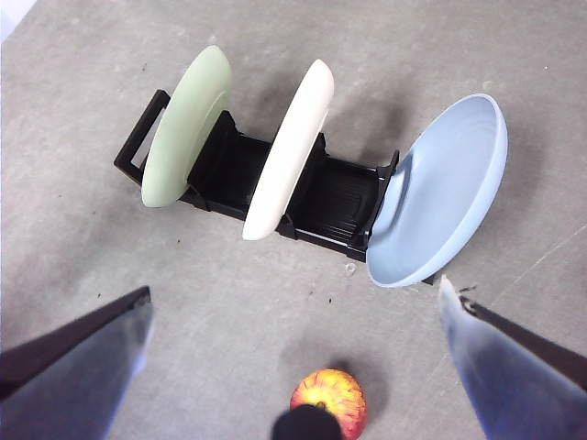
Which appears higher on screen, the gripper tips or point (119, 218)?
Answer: point (119, 218)
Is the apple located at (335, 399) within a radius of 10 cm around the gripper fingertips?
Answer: yes
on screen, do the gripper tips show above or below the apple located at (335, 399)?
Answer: above
